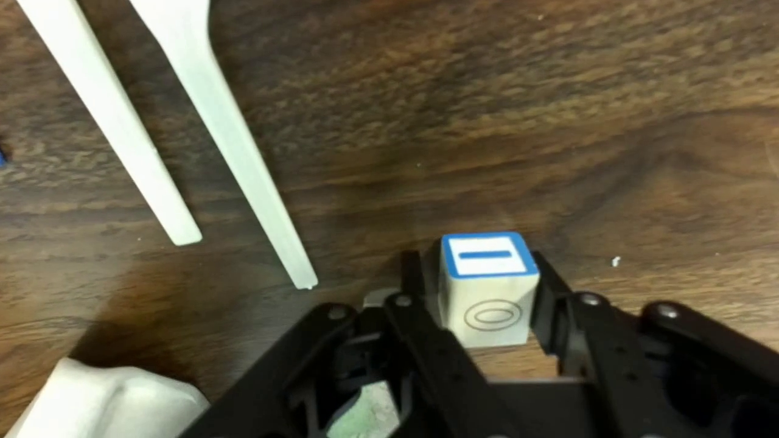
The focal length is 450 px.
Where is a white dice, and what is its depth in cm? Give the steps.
Position in the image: (489, 310)
Endpoints: (474, 348), (495, 232)
Size in the image = √((495 - 474)² + (348 - 232)²) = 118 px
Actual size ≈ 4.2 cm
Depth = focal length · actual size / size in the image = 450 · 4.2 / 118 = 16.0 cm
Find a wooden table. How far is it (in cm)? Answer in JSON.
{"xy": [658, 151], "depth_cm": 15.5}
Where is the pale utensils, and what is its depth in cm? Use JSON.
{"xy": [234, 139], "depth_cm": 13.7}
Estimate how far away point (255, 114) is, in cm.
14.0
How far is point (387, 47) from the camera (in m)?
0.13
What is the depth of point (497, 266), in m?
0.15
